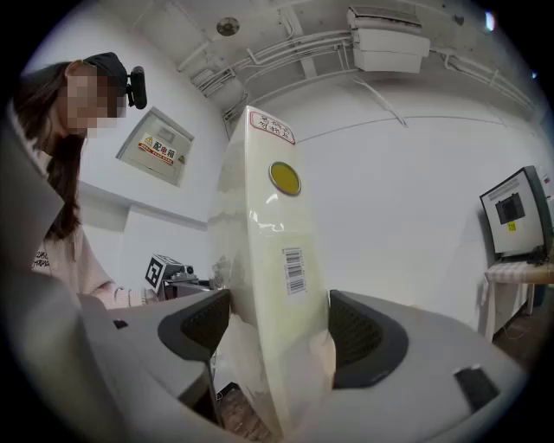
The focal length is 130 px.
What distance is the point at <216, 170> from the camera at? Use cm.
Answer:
It's 102.7cm away.
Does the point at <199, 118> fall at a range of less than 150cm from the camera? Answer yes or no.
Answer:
Yes.
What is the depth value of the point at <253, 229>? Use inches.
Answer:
Estimated at 3.5in.
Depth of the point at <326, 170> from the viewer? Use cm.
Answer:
Around 84.3cm.
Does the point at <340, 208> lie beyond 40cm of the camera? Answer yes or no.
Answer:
Yes.
